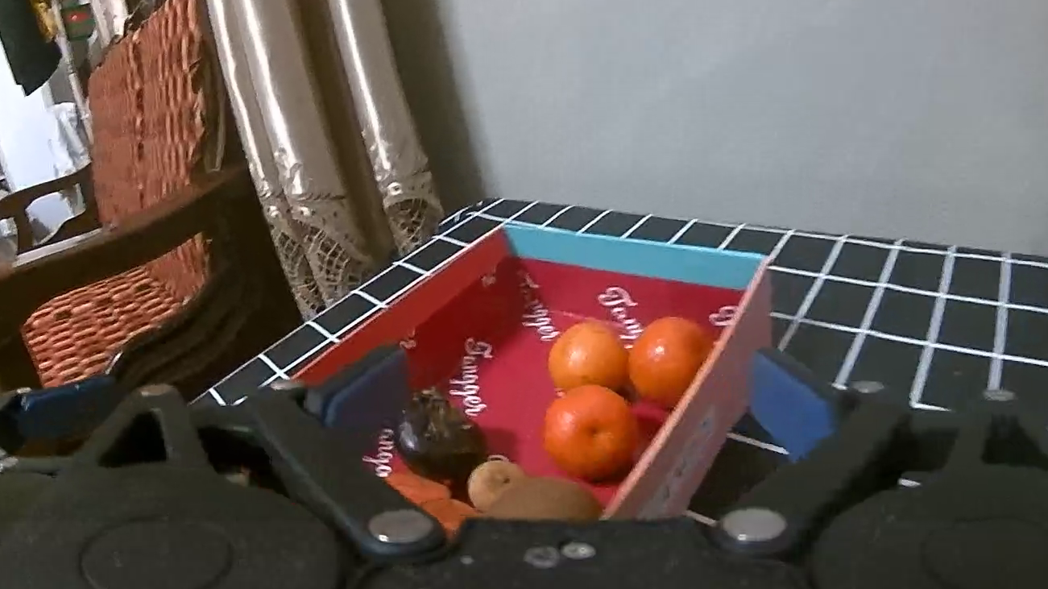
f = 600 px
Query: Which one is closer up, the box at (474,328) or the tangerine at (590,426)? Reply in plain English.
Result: The nearer to the camera, of the box at (474,328) and the tangerine at (590,426), is the tangerine.
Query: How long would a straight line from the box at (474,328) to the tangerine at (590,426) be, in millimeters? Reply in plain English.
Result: The distance from the box at (474,328) to the tangerine at (590,426) is 134 mm.
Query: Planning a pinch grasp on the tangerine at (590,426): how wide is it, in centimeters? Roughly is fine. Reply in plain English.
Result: Width-wise, the tangerine at (590,426) comes in at 4 cm.
